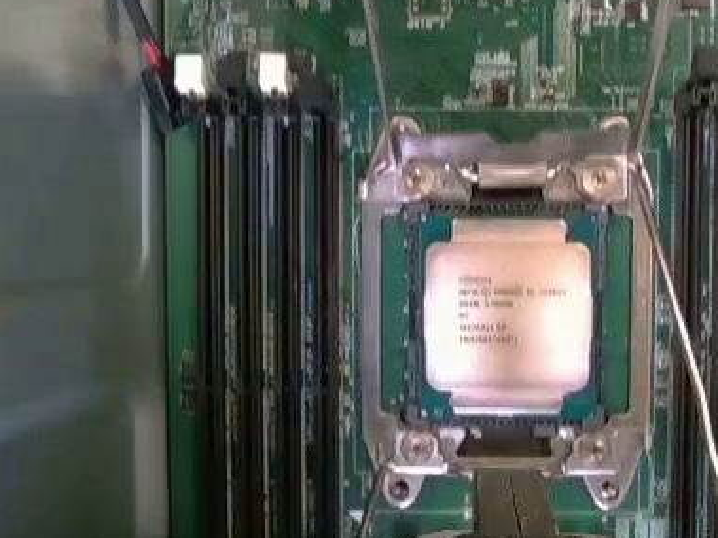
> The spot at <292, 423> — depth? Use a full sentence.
The range from the camera to the spot at <292, 423> is 20.2 cm.
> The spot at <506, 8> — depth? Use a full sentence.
The range from the camera to the spot at <506, 8> is 19.2 cm.
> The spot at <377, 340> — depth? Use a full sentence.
The range from the camera to the spot at <377, 340> is 19.7 cm.
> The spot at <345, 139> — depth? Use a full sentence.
The range from the camera to the spot at <345, 139> is 19.9 cm.
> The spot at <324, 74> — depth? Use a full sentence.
The range from the camera to the spot at <324, 74> is 20.0 cm.
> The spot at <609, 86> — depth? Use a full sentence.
The range from the camera to the spot at <609, 86> is 18.9 cm.
